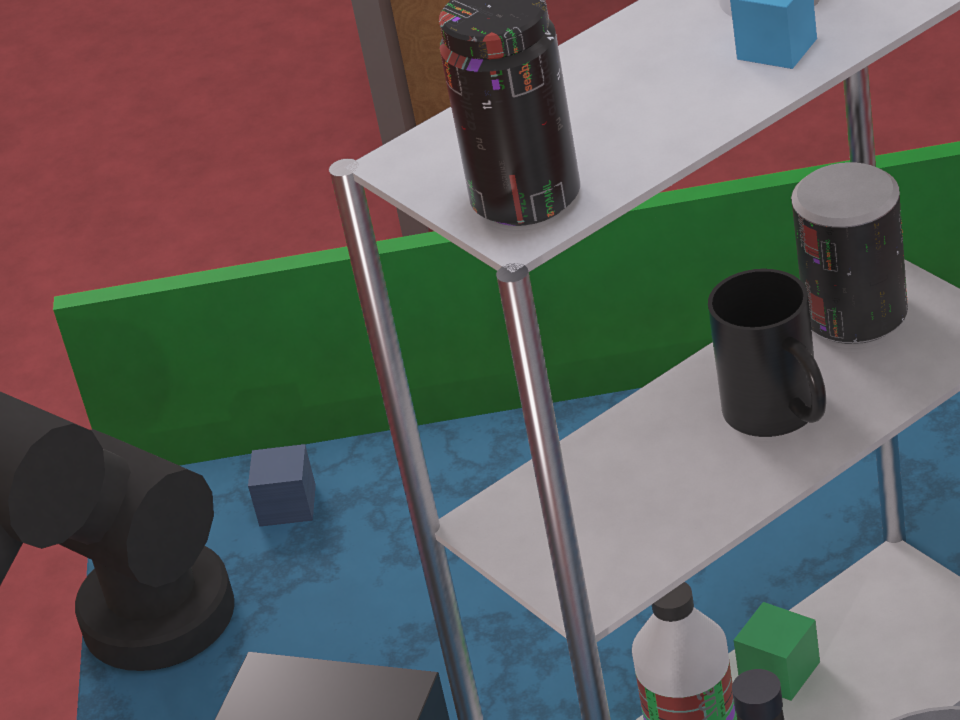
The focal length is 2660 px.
**Question:** Depth reading at the bottle @ <682, 663> (feet)? Round it. Number only.
**Answer:** 6

**Question:** Report the depth value at the cube @ <779, 646>. (in feet) Round it. Number only.
**Answer:** 7

**Question:** Camera-to-block @ <282, 485> range (feet)? Round it. Number only.
**Answer:** 7

**Question:** Given the jar @ <509, 109> and the spot at <359, 553>, return the one farther from the camera.
**Answer:** spot at <359, 553>

